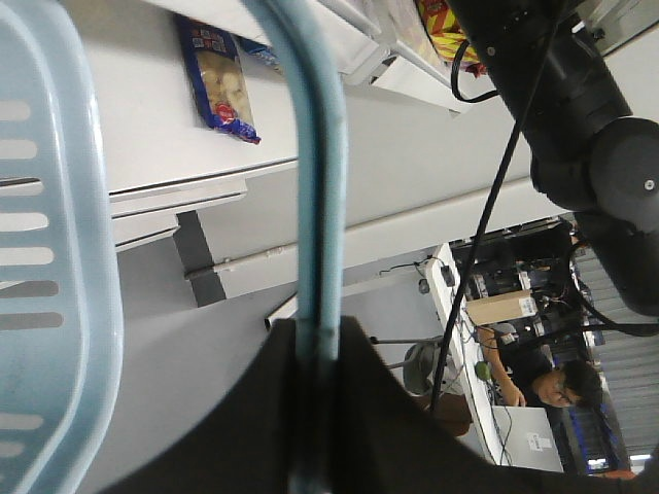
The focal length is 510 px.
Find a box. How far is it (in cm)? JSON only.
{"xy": [492, 309], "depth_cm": 202.5}
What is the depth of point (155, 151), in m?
0.594
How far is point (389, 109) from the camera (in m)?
1.306
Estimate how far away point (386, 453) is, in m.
0.069
